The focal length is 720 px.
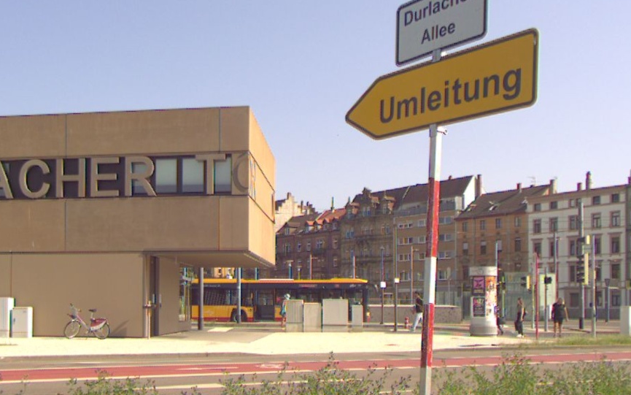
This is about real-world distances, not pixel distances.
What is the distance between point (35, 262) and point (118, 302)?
328 centimetres

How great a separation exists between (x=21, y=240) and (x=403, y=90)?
22626mm

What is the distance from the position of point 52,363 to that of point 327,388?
8.46 m

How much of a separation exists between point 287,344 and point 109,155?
8.97 meters

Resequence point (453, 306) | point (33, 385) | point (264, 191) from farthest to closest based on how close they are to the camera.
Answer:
point (453, 306)
point (264, 191)
point (33, 385)

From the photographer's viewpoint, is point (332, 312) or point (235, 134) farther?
point (332, 312)

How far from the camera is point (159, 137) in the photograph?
2431 cm

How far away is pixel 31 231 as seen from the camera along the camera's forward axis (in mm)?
24024

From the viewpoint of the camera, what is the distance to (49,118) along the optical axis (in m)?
24.5

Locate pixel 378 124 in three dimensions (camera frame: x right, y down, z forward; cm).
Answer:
(34, -39, 424)

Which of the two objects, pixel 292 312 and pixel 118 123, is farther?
pixel 292 312

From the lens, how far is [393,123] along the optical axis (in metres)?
4.12

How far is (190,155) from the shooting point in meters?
24.5

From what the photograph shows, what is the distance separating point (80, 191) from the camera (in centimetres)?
2432

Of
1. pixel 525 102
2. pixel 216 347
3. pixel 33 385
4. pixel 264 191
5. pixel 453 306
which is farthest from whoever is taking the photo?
pixel 453 306

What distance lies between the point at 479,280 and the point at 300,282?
18.2 m

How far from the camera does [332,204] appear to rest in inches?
164

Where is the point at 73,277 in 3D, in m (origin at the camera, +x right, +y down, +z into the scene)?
(-8.31, 2.60, 23.76)

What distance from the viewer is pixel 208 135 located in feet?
79.5

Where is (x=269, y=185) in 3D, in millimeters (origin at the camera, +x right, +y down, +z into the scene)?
(-2124, -490, 32478)

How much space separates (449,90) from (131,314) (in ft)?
69.7

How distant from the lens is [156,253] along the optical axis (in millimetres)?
25750

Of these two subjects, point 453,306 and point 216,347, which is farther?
point 453,306
